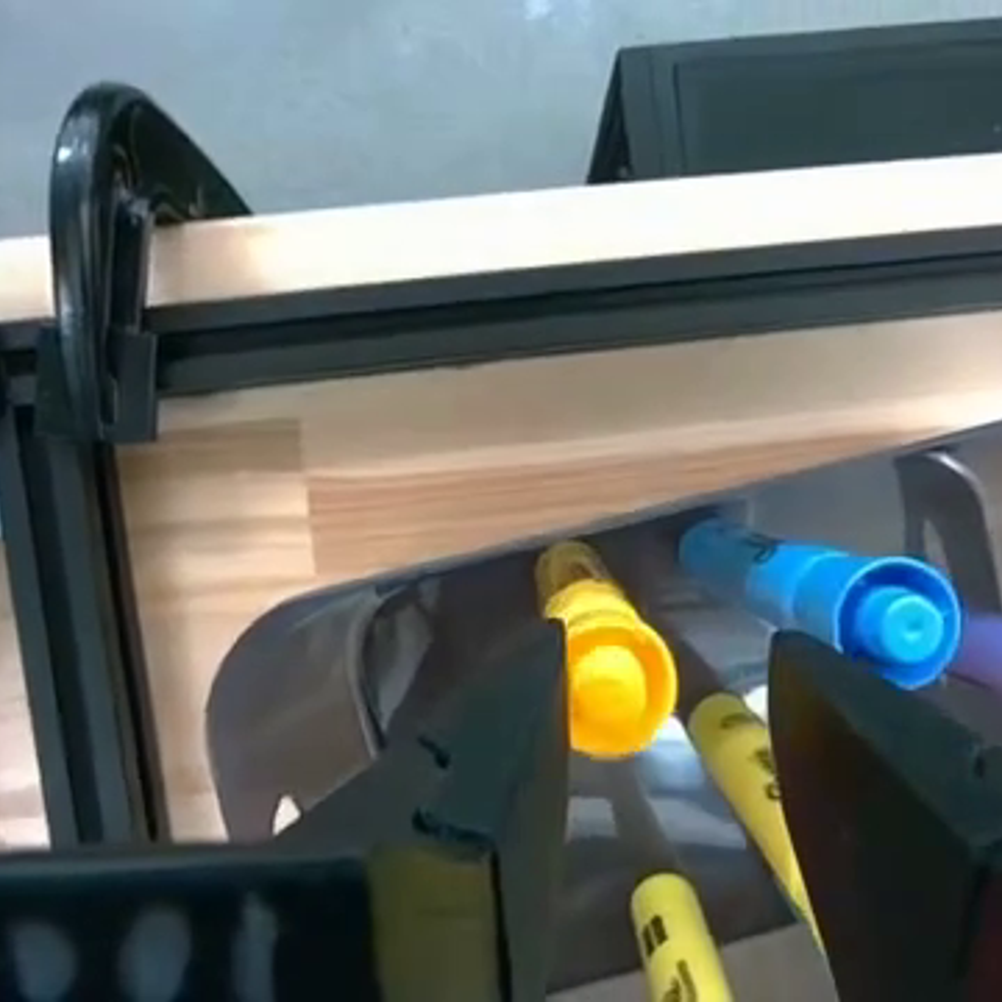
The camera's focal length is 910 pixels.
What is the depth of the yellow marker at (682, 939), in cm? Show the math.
Physical size ≈ 1.7 cm
Edges: (642, 949), (709, 933)
Apparent size = √((709 − 642)² + (949 − 933)²) = 69 px
Depth = focal length × physical size ÷ apparent size = 910 × 1.7 ÷ 69 = 22.4 cm
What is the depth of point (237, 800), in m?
0.161
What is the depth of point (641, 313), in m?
0.221
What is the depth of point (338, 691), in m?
0.236
